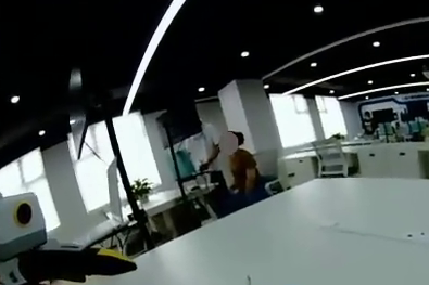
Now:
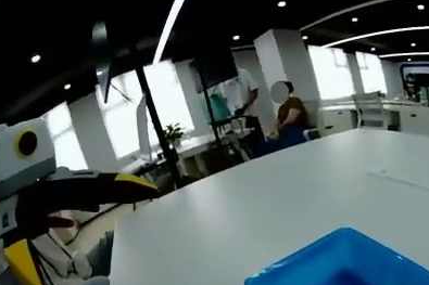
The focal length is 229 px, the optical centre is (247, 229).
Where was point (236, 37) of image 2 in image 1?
[201, 88]
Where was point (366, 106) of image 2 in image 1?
[326, 151]
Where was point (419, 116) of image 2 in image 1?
[378, 155]
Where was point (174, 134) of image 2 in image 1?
[142, 190]
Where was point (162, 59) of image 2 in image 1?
[131, 110]
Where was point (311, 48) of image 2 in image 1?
[272, 96]
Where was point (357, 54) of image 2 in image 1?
[317, 98]
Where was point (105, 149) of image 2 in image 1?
[76, 200]
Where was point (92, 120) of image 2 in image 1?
[64, 169]
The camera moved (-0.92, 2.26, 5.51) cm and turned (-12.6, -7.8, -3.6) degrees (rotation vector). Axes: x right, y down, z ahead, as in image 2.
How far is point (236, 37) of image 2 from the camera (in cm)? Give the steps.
In image 1: (201, 88)
Lens distortion: too large to triangulate
Estimated depth ~ 302.2 cm
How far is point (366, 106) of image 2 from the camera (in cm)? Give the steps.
In image 1: (326, 151)
Lens distortion: too large to triangulate
Estimated depth ~ 225.6 cm
